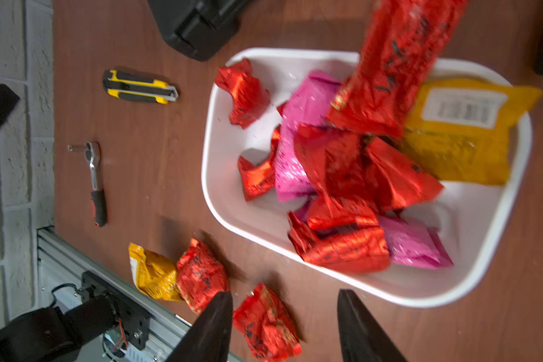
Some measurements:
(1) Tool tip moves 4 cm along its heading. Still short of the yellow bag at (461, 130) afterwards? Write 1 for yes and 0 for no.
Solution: 1
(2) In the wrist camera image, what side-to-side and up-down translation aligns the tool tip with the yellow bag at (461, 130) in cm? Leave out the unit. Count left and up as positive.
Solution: -10.3, 5.2
